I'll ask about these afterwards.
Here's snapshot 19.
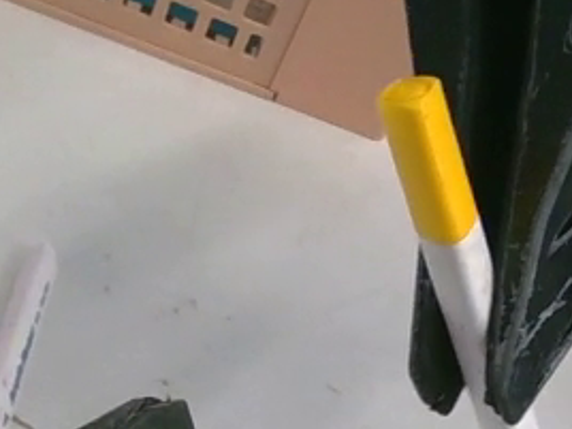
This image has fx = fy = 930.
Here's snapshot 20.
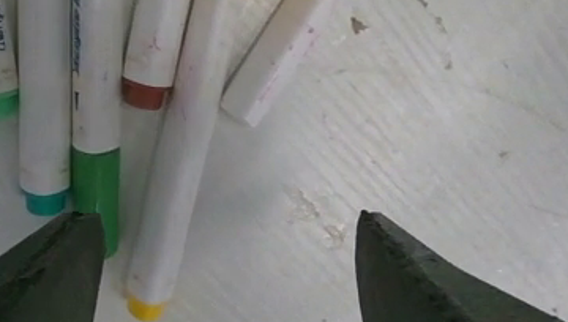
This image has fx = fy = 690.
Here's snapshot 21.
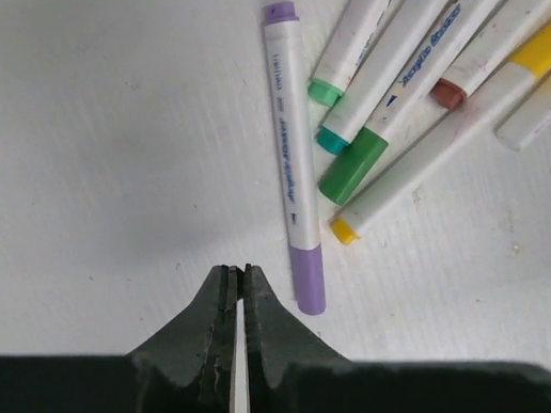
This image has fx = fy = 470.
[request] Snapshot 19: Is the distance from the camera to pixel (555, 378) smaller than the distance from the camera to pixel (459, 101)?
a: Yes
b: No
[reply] b: No
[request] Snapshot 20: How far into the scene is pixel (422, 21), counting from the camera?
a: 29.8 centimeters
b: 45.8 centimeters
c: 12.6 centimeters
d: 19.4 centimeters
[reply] d: 19.4 centimeters
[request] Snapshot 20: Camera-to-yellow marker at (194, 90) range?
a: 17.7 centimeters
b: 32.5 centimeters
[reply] a: 17.7 centimeters
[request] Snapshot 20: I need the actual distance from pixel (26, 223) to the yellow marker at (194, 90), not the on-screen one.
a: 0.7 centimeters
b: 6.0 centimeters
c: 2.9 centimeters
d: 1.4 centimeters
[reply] b: 6.0 centimeters
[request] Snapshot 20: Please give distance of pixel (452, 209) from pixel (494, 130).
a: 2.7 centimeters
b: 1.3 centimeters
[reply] a: 2.7 centimeters
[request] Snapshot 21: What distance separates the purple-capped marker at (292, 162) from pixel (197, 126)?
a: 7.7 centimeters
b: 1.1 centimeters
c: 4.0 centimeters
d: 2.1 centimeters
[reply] c: 4.0 centimeters
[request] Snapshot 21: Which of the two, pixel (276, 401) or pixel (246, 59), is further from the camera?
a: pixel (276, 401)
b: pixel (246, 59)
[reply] b: pixel (246, 59)
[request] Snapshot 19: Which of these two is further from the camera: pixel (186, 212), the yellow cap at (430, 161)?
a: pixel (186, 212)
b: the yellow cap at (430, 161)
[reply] a: pixel (186, 212)
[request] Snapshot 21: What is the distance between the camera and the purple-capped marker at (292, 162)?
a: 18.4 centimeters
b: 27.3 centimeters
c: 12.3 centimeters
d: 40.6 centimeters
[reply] a: 18.4 centimeters
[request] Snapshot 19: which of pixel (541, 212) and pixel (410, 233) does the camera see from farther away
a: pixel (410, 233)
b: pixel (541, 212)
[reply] a: pixel (410, 233)
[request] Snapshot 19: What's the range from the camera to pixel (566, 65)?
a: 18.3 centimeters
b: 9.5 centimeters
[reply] a: 18.3 centimeters
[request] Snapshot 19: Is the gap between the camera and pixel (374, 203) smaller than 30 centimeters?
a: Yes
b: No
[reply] b: No
